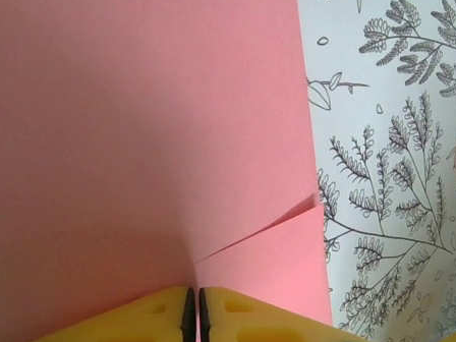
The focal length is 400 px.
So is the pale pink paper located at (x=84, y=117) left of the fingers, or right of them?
left
